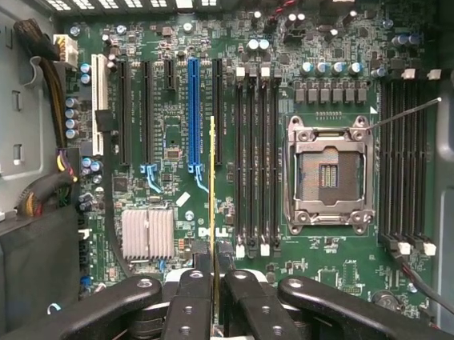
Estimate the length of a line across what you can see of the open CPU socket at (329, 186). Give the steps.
Real size: about 8.4 cm
Endpoints: (329, 127), (329, 225)
Size in the image = 225 - 127 = 98 px
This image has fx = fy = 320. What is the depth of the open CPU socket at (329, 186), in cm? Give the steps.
Depth = focal length * real size / size in the image = 320 * 8.4 / 98 = 27.4 cm
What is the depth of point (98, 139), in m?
0.269
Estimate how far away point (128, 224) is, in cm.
27.2
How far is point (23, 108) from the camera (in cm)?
23.2
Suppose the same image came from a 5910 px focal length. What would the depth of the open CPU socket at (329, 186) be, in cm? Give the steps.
Depth = focal length * real size / size in the image = 5910 * 8.4 / 98 = 506.6 cm
